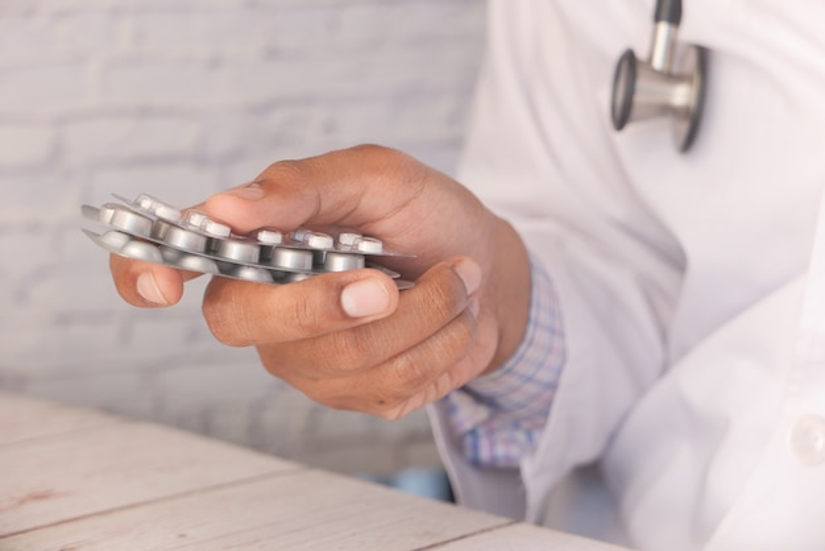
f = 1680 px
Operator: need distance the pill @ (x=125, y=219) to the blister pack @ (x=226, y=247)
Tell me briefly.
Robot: The segment joining the pill @ (x=125, y=219) and the blister pack @ (x=226, y=247) has a length of 3.3 cm.
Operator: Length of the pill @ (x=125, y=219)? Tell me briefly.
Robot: Physically, the pill @ (x=125, y=219) is about 1.6 cm in length.
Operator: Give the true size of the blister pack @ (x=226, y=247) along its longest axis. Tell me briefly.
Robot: In real life, the blister pack @ (x=226, y=247) is about 10.4 cm long.
